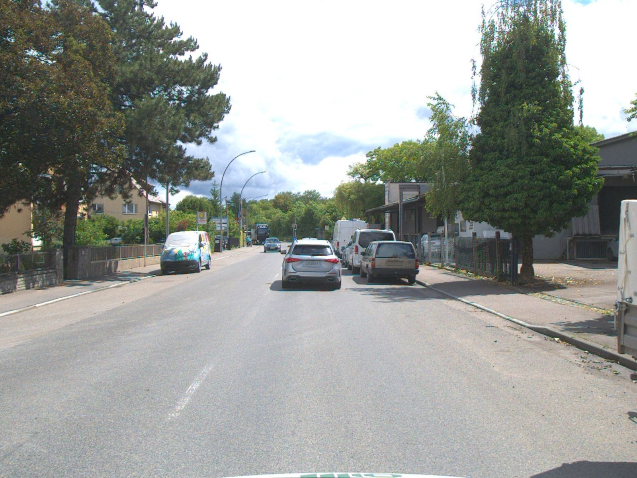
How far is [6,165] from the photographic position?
1896cm

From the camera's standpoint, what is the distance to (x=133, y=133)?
24279 millimetres

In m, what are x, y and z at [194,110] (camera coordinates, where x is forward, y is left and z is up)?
(26.43, 5.08, 5.03)

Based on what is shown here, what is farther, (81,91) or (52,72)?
(81,91)

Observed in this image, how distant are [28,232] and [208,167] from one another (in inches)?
892

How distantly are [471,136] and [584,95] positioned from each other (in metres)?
3.60

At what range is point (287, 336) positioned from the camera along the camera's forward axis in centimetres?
1013

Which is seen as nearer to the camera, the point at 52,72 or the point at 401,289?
the point at 52,72

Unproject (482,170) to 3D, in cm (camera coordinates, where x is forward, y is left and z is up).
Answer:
(2038, -521, 207)

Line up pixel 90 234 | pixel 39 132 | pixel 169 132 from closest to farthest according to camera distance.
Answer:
pixel 39 132, pixel 169 132, pixel 90 234

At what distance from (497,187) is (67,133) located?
45.5 ft

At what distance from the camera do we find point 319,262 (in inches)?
730

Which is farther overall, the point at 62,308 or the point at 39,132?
the point at 39,132

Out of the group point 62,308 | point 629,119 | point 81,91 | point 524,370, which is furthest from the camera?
point 81,91

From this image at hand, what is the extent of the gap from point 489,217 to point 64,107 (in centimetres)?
1245

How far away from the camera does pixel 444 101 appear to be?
21074mm

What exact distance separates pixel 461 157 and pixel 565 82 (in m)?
3.83

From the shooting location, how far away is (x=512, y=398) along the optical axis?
630cm

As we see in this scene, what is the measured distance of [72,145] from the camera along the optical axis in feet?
62.9

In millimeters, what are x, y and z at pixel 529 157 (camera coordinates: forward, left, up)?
(19149, -6293, 2309)

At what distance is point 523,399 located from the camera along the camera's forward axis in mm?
6258

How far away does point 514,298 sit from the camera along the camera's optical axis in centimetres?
1633

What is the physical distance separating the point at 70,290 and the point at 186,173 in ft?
30.7
